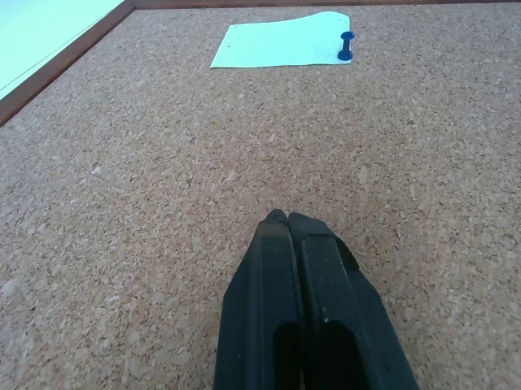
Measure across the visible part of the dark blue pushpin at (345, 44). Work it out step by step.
True size ≈ 1.4 cm
Endpoints: (344, 60), (347, 31)
Apparent size = √((347 − 344)² + (60 − 31)²) = 29 px
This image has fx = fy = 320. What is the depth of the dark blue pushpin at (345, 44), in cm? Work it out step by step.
Distance from the camera = focal length × true size / apparent size = 320 × 1.4 / 29 = 15.4 cm
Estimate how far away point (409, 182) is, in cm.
11.2
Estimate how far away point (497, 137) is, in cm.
11.9
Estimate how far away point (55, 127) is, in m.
0.163
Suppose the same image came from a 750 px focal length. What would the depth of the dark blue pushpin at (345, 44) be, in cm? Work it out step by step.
Distance from the camera = focal length × true size / apparent size = 750 × 1.4 / 29 = 36.2 cm
